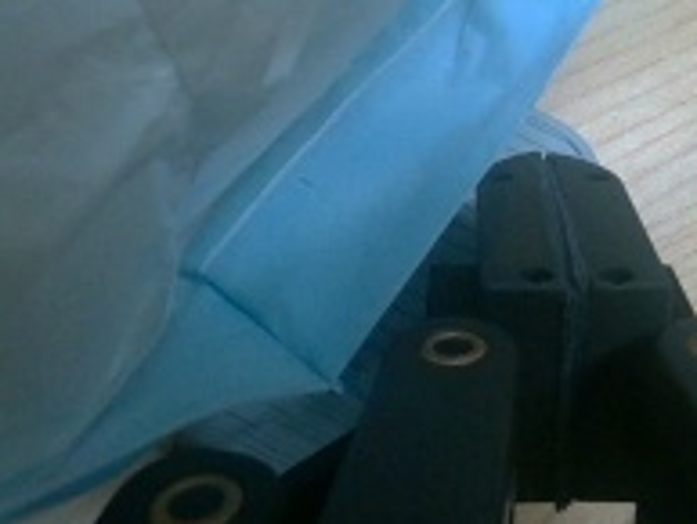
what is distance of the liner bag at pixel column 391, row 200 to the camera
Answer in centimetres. Depth: 10.4 centimetres.
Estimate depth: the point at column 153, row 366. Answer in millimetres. Around 102 millimetres.
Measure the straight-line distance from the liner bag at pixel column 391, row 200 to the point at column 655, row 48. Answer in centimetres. approx 7.6 centimetres
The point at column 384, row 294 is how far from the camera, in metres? Roughly 0.096 metres.
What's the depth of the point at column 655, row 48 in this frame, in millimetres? It's 145 millimetres away.
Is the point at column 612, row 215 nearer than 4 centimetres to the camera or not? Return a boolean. false
